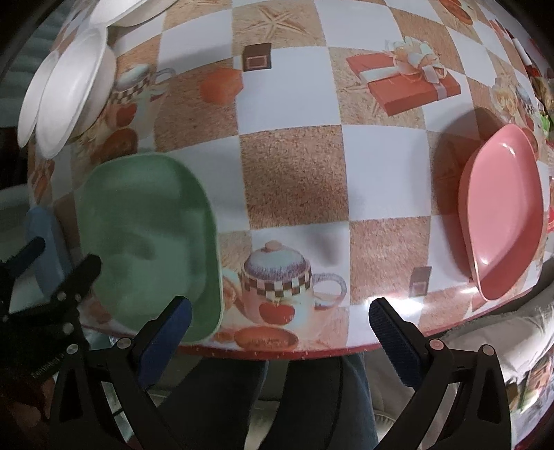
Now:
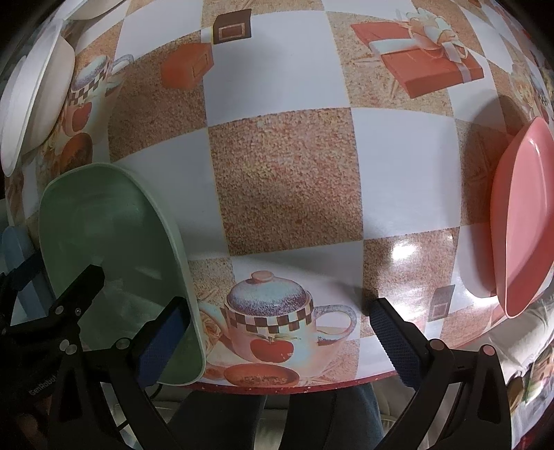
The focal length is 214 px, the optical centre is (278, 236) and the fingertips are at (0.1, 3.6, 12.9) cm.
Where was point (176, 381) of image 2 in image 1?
[194, 338]
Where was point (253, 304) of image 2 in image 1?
[264, 270]
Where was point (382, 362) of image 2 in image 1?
[370, 332]
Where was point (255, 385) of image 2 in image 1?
[260, 349]
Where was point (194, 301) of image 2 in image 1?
[220, 264]
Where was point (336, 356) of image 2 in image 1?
[330, 320]
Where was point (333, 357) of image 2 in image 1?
[327, 321]
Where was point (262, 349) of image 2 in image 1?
[269, 311]
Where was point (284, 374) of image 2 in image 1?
[286, 337]
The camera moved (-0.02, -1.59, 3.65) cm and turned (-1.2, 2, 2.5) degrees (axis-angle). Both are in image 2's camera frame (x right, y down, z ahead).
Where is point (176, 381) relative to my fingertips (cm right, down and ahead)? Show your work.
In image 1: (194, 338)
Lens distortion: too large to triangulate
Estimated depth: about 11.0 cm
Right of the camera: about -7.0 cm
Down from the camera: about 10.1 cm
Offset = (right, down, depth) - fingertips = (-7.0, 10.1, 11.0) - (0.1, 3.6, 12.9) = (-7.1, 6.5, -1.9) cm
Between the fingers? no
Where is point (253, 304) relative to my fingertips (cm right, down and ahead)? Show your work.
In image 1: (264, 270)
Lens distortion: small
Without the rotation = (264, 270) rotated by (1.2, -2, -2.5) degrees = (258, 266)
Shift in y = 266 - 304 = -38 px
Pixels from centre = 266 - 236 = 30 px
Depth = (focal length * move down - pixels from centre * move ahead) / shift = (214 * (-1.59) - 30 * 3.65) / (-38) = (-340.26 - 109.5) / (-38) = -449.76 / (-38) = 11.8 cm
Right of the camera: about -1.4 cm
Down from the camera: about 3.9 cm
Offset = (right, down, depth) - fingertips = (-1.4, 3.9, 11.8) - (0.1, 3.6, 12.9) = (-1.5, 0.3, -1.1) cm
Between the fingers? yes
